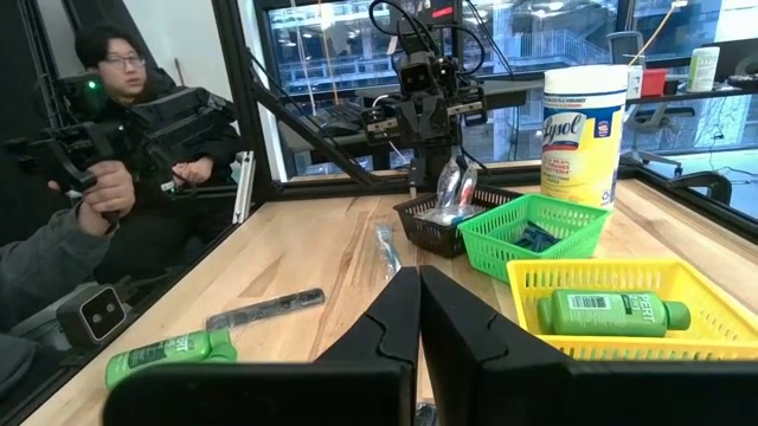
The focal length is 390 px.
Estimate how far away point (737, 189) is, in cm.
274.3
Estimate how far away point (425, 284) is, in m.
0.090
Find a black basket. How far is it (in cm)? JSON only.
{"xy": [435, 237], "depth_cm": 49.1}
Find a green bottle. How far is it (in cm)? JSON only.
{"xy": [198, 347], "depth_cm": 34.6}
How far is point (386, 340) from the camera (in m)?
0.063
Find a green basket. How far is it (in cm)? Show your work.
Pixel: (572, 220)
Endpoints: (468, 253), (608, 210)
Span in pixels = sqrt((608 - 468)^2 + (253 - 210)^2) = 146 px
Actual span ≈ 17.4 cm
Depth = focal length * actual span / span in pixels = 390 * 17.4 / 146 = 46.5 cm
